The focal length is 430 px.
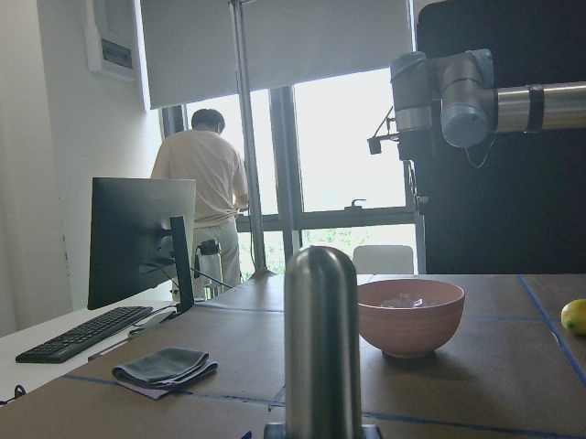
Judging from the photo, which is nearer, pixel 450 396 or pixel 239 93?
pixel 450 396

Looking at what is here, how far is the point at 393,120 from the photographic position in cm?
89.8

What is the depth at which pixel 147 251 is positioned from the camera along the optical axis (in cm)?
116.6

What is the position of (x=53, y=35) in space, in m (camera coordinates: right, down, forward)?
(-1.151, -0.897, 2.033)

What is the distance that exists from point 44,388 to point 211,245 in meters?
0.77

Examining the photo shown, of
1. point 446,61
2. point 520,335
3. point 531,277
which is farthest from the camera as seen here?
point 531,277

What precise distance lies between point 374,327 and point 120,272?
696mm

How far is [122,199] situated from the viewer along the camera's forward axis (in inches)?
41.67

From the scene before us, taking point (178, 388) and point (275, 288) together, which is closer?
point (178, 388)

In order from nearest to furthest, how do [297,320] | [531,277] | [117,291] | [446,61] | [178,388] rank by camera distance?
[297,320] → [178,388] → [446,61] → [117,291] → [531,277]

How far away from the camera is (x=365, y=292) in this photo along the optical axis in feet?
2.65

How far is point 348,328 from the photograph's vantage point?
0.357ft

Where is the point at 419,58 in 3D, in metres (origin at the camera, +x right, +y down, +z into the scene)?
(0.247, -0.321, 0.832)

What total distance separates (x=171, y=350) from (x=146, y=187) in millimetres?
545

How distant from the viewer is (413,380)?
2.016 feet

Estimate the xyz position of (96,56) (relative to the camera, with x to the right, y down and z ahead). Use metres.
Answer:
(-1.035, -0.873, 2.234)

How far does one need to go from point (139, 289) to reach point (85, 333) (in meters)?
0.22

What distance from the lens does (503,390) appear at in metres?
0.56

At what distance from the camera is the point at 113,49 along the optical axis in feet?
7.71

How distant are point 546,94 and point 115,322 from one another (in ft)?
4.02

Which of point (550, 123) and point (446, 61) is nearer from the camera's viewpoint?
point (550, 123)

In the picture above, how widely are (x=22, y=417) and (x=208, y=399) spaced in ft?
0.86

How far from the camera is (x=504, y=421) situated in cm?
49.4
